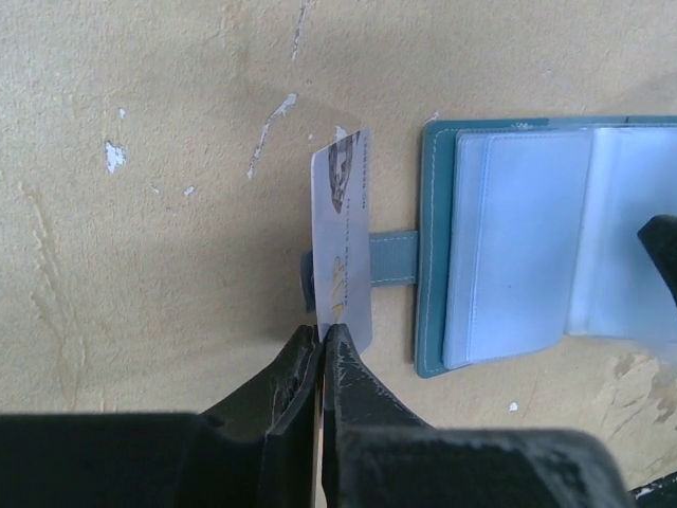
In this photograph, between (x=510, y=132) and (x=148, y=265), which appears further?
(x=510, y=132)

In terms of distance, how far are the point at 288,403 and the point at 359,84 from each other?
4.38 inches

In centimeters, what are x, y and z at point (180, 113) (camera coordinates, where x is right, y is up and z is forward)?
(-4.7, 4.2, 13.6)

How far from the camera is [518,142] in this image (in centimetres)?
17.2

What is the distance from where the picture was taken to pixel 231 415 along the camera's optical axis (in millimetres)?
75

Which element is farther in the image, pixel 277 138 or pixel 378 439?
pixel 277 138

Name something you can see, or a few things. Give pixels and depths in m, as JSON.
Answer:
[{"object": "card", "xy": [343, 254], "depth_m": 0.141}]

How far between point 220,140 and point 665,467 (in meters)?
0.362

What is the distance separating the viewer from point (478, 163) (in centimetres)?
16.9

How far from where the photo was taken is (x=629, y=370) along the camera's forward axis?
0.259 metres

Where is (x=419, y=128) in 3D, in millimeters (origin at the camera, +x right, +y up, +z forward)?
(30, 46, 166)

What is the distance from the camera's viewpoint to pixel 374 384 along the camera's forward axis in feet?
0.303

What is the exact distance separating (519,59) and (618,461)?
25.8cm

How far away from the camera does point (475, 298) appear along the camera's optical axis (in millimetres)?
185

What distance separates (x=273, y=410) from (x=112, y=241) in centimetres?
8.8

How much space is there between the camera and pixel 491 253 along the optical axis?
181mm

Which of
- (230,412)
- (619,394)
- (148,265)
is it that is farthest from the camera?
(619,394)

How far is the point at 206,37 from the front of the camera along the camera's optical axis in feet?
0.436
